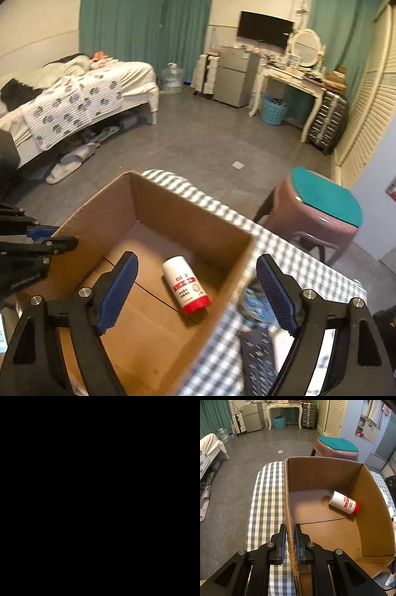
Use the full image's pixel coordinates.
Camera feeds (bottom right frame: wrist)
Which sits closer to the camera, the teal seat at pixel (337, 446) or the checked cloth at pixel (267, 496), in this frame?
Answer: the checked cloth
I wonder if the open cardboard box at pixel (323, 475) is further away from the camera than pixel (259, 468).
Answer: no
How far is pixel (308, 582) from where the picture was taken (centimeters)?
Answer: 13.8 cm
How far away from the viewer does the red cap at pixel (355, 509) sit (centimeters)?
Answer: 19.2 cm
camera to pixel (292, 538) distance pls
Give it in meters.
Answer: 0.092 m
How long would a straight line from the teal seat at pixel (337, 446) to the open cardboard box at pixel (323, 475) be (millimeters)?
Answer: 443 mm
